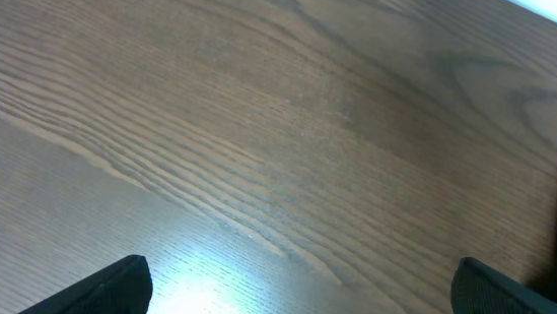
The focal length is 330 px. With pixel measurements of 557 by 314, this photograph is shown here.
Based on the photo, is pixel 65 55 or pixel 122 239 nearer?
pixel 122 239

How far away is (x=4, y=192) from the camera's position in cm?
35.1

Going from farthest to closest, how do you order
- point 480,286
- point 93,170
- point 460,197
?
point 93,170 → point 460,197 → point 480,286

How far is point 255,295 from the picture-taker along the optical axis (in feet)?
1.076

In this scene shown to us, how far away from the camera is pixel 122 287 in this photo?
8.4 centimetres

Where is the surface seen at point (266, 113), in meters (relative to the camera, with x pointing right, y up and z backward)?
(-0.012, 0.045, -0.346)

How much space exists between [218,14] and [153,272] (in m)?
0.276

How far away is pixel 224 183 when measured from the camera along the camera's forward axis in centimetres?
34.0

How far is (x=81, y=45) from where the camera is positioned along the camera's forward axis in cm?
36.3

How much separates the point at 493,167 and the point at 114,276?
14.24 inches

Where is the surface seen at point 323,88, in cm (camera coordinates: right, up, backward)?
(4.8, 7.2, -34.5)

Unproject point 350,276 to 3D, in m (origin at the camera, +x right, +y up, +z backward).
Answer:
(0.072, -0.120, -0.325)

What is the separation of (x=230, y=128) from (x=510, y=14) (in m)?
0.330

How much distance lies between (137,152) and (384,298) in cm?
29.0

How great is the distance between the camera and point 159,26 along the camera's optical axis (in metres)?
0.361

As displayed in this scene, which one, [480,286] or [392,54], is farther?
[392,54]

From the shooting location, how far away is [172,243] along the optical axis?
337 mm

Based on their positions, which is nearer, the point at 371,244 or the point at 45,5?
the point at 371,244

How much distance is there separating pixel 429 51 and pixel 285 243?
0.832ft

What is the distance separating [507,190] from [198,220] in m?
0.320

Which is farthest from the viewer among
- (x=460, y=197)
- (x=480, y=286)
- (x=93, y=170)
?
(x=93, y=170)

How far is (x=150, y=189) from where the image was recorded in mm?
344

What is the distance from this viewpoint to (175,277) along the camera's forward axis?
1.095 ft
